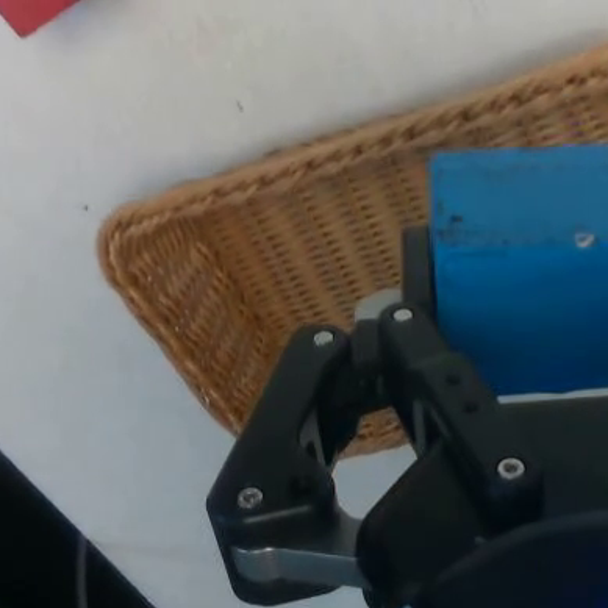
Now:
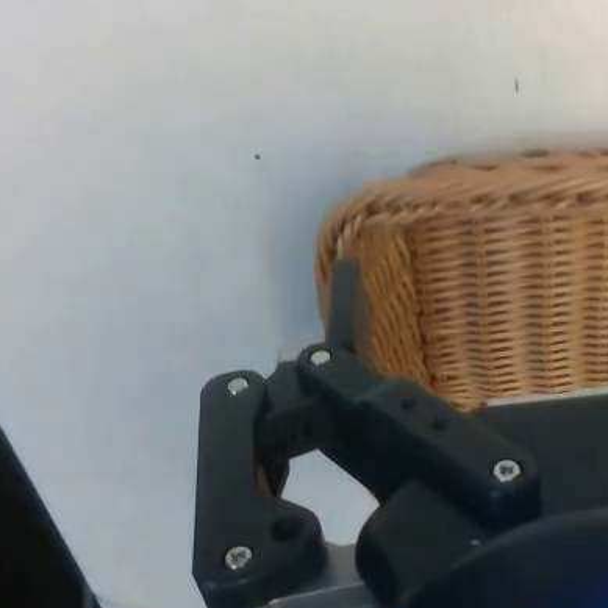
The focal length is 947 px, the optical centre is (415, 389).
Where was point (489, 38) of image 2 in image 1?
[202, 75]
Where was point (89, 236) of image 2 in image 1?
[0, 294]
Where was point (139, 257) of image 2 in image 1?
[39, 301]
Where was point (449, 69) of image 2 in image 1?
[185, 105]
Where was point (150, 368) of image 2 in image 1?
[85, 386]
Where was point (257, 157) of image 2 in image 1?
[85, 205]
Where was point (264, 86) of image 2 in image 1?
[66, 152]
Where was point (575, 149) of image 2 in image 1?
[305, 141]
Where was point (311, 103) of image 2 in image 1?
[103, 156]
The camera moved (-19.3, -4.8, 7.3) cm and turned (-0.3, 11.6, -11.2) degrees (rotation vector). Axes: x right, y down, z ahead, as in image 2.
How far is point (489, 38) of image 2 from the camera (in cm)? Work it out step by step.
Match in image 1: (202, 75)
Lens distortion: small
With the camera's turn undone = (202, 75) rotated by (0.3, -11.6, 11.2) degrees = (61, -8)
Shift in x = 61 - 489 = -428 px
Pixels from centre = 61 - 415 = -354 px
Depth = (focal length * move right - pixels from centre * move ahead) / shift = (947 * (-19.3) - (-354) * 7.3) / (-428) = (-18277.1 - (-2584.2)) / (-428) = -15692.9 / (-428) = 36.7 cm
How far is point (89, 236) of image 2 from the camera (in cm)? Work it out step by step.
Match in image 1: (0, 294)
Lens distortion: small
With the camera's turn undone = (0, 294) rotated by (0.3, -11.6, 11.2) degrees = (-222, 169)
Shift in x = -222 - 89 = -311 px
Pixels from centre = -222 - 415 = -637 px
Depth = (focal length * move right - pixels from centre * move ahead) / shift = (947 * (-19.3) - (-637) * 7.3) / (-311) = (-18277.1 - (-4650.1)) / (-311) = -13627 / (-311) = 43.8 cm
